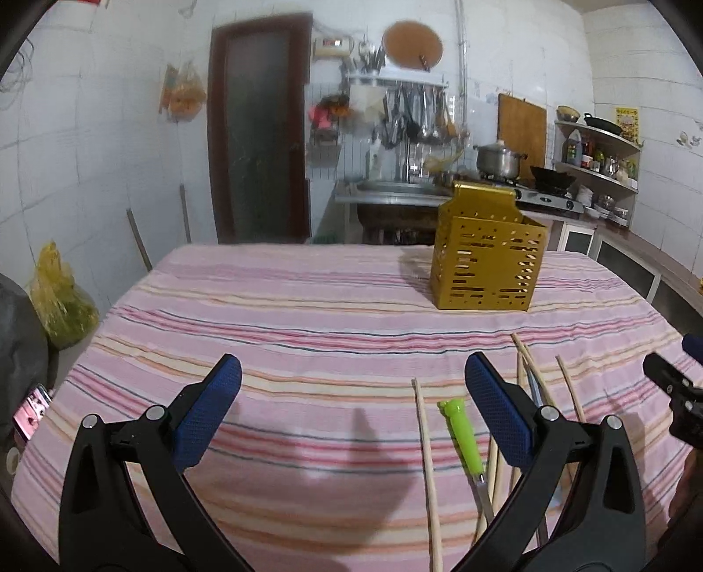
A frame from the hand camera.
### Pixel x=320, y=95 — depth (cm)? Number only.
130

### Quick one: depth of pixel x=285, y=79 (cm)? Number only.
125

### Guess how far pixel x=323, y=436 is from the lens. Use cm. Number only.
19

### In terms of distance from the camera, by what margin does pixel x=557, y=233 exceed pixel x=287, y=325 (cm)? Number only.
83

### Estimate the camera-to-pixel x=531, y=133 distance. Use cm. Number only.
136

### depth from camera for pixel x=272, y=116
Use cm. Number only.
137

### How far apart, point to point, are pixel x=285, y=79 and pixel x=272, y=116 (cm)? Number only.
25

